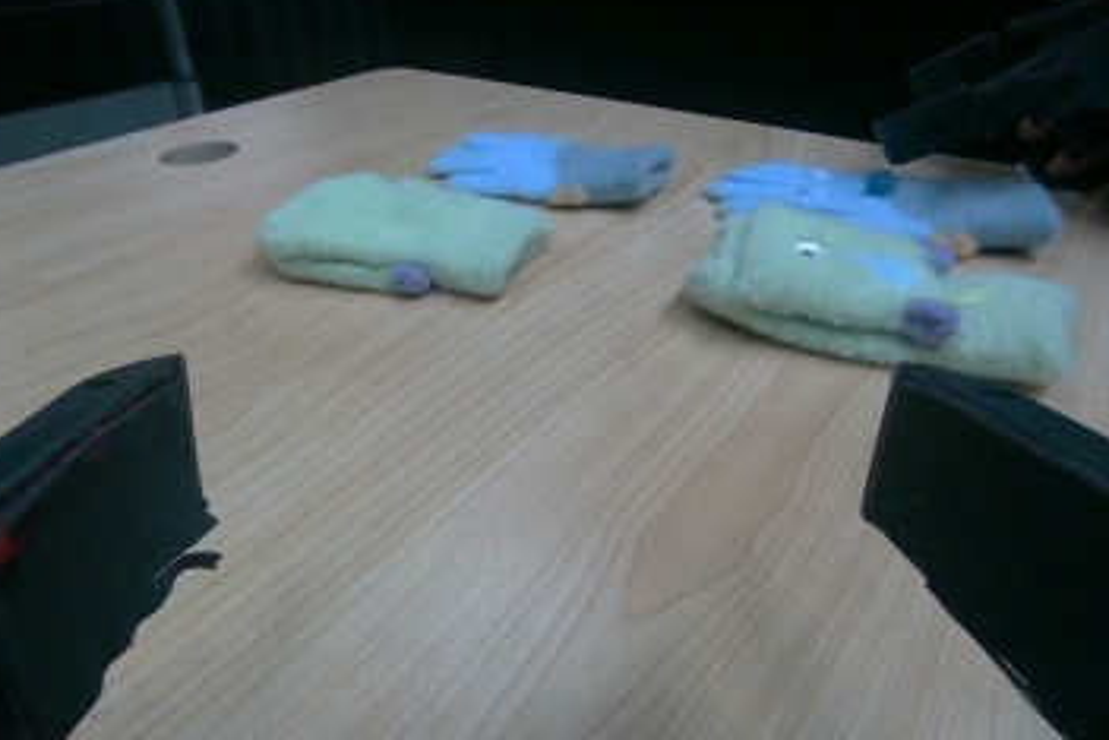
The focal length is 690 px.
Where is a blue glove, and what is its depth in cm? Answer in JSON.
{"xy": [538, 169], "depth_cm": 35.9}
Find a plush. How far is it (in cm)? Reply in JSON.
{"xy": [838, 289], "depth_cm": 22.4}
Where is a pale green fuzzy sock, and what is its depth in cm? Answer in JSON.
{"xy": [406, 238], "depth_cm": 27.5}
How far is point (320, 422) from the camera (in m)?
0.209
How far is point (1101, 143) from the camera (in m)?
0.316
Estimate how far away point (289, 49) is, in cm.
169.9
